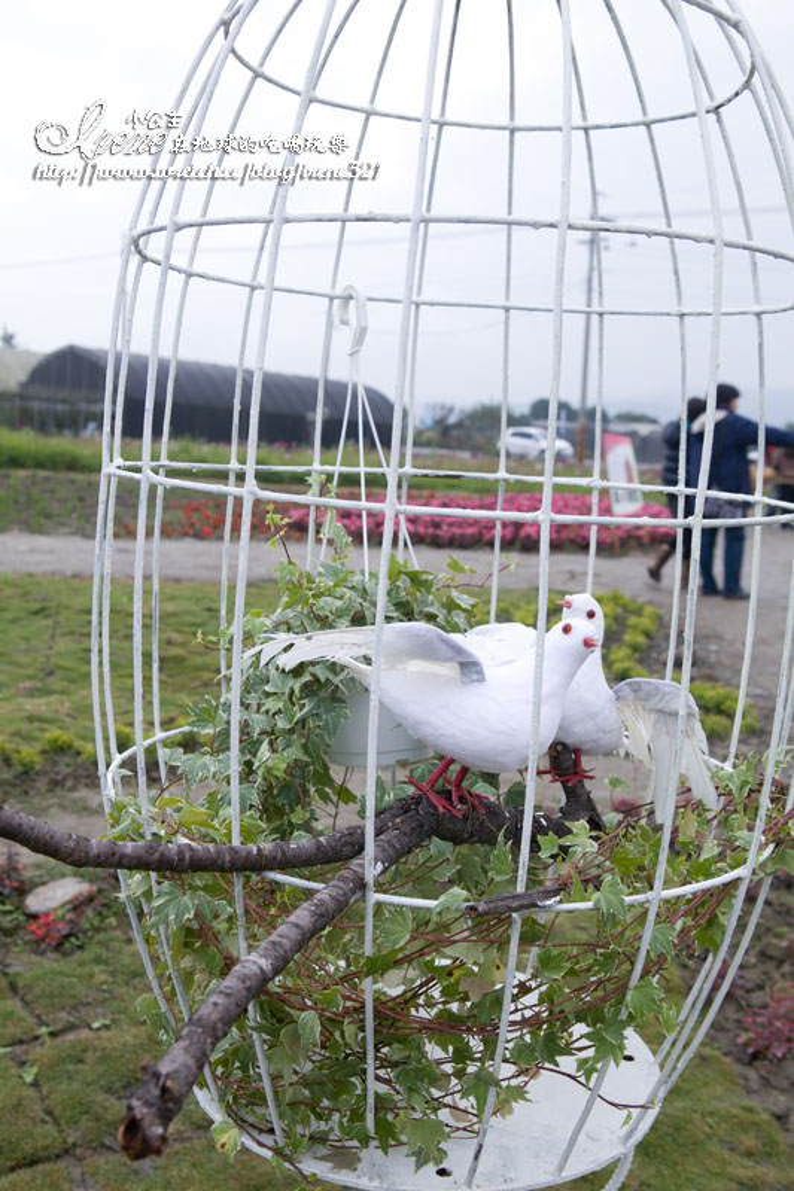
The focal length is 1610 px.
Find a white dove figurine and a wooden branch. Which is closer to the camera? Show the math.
White dove figurine: at (458, 687), depth ≈ 137.1 cm
Wooden branch: at (252, 983), depth ≈ 114.1 cm
Comparison: 114.1 < 137.1
Answer: wooden branch
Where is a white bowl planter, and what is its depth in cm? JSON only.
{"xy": [386, 739], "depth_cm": 158.7}
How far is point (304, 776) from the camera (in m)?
1.569
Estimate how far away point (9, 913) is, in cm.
219.8
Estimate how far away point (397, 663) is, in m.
1.374
